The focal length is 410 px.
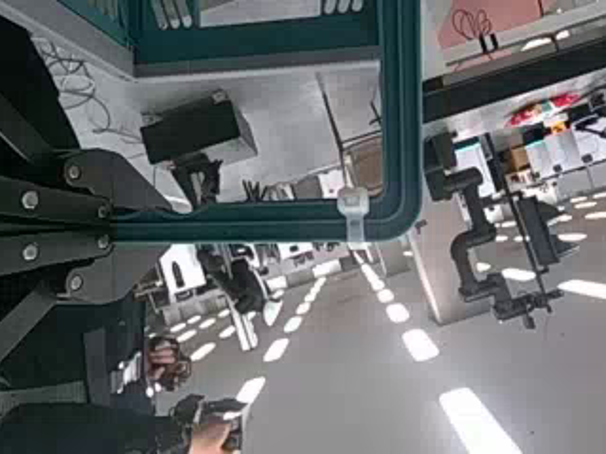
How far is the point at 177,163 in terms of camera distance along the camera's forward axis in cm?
263.0

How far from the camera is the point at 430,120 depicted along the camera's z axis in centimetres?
130.3

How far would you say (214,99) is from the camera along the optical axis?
254.1 cm

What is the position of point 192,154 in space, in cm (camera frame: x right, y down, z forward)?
(-65.8, -43.9, 254.4)

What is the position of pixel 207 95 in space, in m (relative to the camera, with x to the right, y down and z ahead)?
(-0.573, -0.801, 2.562)

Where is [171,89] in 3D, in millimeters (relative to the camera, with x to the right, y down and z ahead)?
(-736, -778, 2401)

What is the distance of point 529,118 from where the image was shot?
5.070 ft

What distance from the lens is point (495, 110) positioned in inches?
54.84

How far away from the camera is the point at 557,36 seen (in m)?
1.380

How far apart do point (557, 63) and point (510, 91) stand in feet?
0.572

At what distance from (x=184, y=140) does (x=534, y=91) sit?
75.41 inches

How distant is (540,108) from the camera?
1516mm

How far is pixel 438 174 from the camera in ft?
5.529

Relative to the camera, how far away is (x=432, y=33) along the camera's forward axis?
135.1 cm

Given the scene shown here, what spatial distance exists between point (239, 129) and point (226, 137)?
96 millimetres

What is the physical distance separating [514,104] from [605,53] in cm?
29.7
